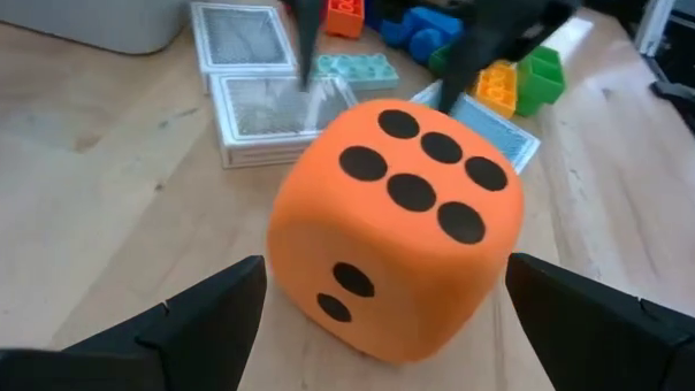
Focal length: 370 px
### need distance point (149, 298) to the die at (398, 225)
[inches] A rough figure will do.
5in

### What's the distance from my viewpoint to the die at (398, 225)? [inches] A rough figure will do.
4in

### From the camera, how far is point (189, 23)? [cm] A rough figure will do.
30cm

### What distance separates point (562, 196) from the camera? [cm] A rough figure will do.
27cm

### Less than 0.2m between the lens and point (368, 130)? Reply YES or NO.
YES

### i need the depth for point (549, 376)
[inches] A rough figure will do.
3in

